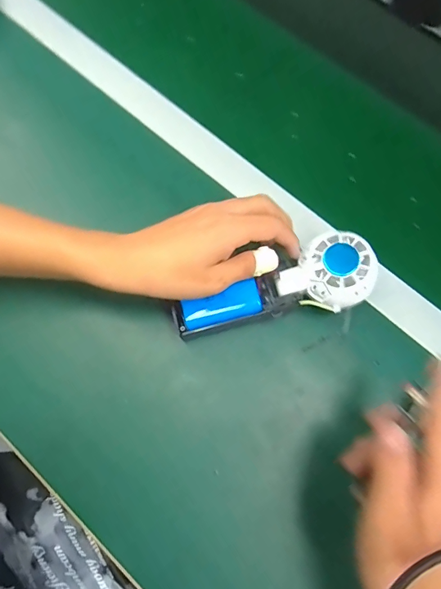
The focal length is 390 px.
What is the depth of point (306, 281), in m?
0.32
